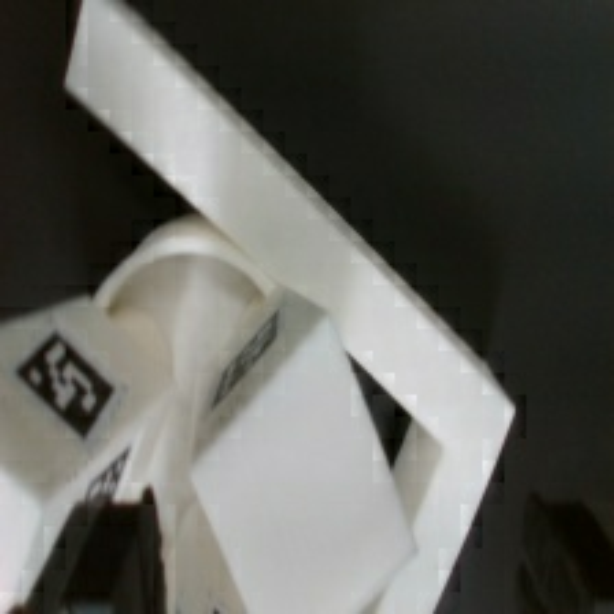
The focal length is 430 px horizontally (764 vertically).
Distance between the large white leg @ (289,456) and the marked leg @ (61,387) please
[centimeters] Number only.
7.5
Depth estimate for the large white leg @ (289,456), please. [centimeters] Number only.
8.9
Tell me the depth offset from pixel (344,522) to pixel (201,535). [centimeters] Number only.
8.3
